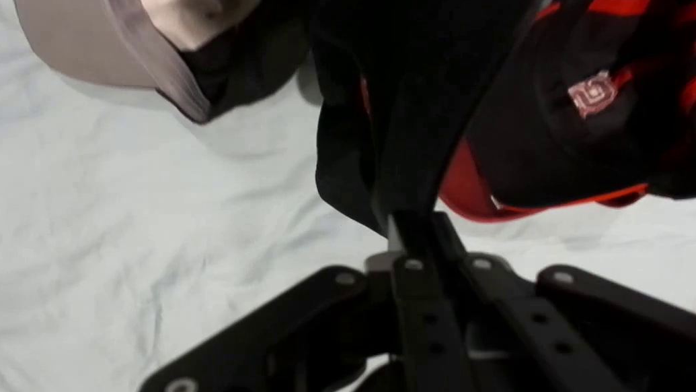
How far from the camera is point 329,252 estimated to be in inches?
21.80

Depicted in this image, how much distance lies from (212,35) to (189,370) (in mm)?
395

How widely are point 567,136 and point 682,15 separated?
11.9cm

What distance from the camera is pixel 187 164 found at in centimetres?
49.3

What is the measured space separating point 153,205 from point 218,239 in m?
0.075

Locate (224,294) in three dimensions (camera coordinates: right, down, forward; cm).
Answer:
(-14.2, 11.3, 56.2)

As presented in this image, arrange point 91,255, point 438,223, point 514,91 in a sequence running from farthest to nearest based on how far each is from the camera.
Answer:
point 91,255
point 514,91
point 438,223

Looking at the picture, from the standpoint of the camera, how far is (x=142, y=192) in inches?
19.74

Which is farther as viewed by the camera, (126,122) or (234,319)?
(234,319)

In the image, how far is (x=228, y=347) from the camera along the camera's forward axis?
3.76 inches

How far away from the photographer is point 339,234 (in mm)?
545

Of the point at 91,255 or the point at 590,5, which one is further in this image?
the point at 91,255

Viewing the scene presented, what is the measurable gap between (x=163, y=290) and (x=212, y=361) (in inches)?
19.80

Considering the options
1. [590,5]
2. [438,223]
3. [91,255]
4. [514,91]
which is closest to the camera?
[438,223]

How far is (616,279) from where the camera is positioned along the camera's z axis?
601 mm

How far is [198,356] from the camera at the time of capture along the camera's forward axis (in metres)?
0.093

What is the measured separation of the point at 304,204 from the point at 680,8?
0.360 metres

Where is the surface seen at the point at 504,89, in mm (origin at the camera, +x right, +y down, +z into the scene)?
(141, -96, 450)

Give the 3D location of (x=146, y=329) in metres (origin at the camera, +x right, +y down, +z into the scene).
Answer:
(-0.236, 0.156, 0.571)

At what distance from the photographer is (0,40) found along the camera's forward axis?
42.7 centimetres

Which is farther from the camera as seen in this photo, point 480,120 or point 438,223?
point 480,120

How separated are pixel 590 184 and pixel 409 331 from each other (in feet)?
1.209

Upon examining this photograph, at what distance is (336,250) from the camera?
554 mm
